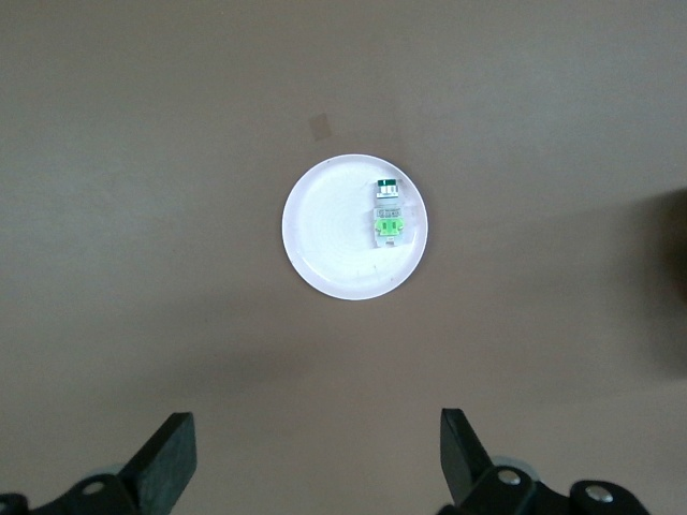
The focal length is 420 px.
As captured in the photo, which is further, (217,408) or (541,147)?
(217,408)

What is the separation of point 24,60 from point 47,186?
0.156 m

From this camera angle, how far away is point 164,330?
0.572 metres

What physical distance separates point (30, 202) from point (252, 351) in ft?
1.168

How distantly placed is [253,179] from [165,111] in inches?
5.54

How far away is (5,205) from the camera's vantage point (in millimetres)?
550

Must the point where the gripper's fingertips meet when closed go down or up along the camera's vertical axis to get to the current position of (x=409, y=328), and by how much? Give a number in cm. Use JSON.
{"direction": "down", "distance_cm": 2.8}

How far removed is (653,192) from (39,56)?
79.9 centimetres

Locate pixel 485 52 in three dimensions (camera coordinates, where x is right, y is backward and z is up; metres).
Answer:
(0.171, -0.508, 0.259)

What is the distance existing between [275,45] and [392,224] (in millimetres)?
265

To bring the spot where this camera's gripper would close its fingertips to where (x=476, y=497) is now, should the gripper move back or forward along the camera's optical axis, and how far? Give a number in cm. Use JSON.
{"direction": "back", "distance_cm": 6.8}

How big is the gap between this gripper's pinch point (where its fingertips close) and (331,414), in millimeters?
447

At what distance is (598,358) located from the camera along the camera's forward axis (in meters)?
0.564

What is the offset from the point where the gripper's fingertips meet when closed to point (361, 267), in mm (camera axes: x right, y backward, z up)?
(29, -387, 55)

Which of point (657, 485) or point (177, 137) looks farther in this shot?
point (657, 485)

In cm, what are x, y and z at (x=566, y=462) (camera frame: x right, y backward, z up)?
(31.3, -58.8, -28.7)

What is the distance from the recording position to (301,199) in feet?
1.757

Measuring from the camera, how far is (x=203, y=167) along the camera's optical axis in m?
0.537

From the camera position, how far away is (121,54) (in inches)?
20.39

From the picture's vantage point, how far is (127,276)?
56.1 centimetres

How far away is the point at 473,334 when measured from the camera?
56.2cm

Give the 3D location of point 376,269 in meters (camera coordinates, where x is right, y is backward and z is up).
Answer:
(0.039, -0.552, -0.010)

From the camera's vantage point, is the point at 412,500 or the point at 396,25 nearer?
the point at 396,25

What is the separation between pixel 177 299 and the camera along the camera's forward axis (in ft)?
1.852

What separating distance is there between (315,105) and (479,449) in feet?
1.578
